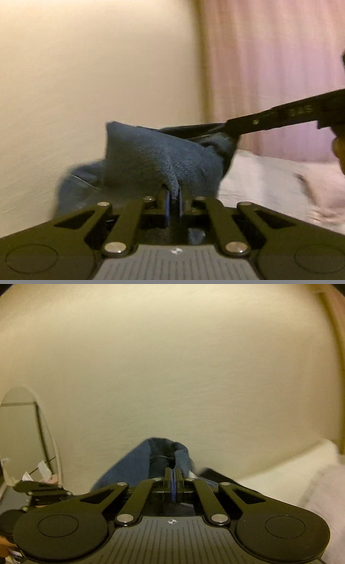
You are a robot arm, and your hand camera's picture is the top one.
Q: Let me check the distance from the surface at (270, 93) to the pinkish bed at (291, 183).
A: 0.843 m
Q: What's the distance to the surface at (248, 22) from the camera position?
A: 1.342 m
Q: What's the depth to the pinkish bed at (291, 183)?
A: 0.822 m
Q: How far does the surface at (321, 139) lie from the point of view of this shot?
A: 1.295 m
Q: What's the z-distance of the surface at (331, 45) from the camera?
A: 1.088 m
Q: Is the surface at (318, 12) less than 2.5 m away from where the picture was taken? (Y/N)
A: Y
